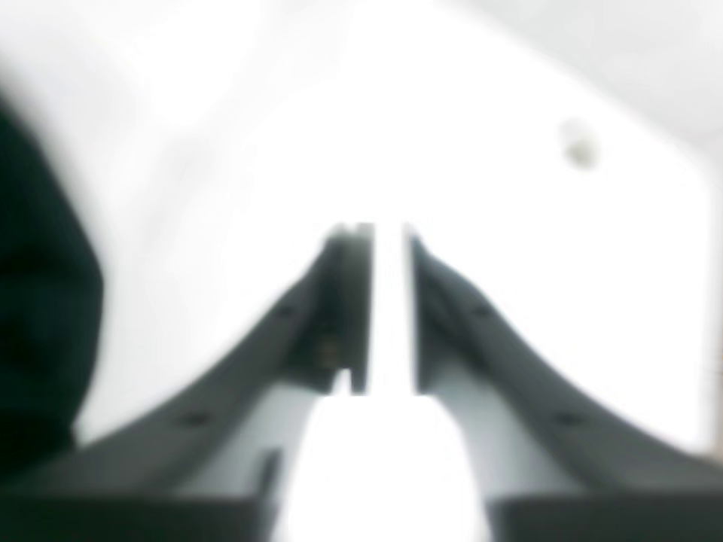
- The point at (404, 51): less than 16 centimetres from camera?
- no
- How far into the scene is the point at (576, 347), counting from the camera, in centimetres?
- roughly 35.3 centimetres
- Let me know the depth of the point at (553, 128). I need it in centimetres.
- roughly 36.6 centimetres
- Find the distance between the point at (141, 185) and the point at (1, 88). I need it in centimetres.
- roughly 9.0 centimetres
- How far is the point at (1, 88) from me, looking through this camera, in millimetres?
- roughly 251 millimetres
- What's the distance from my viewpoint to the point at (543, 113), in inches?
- roughly 14.3 inches
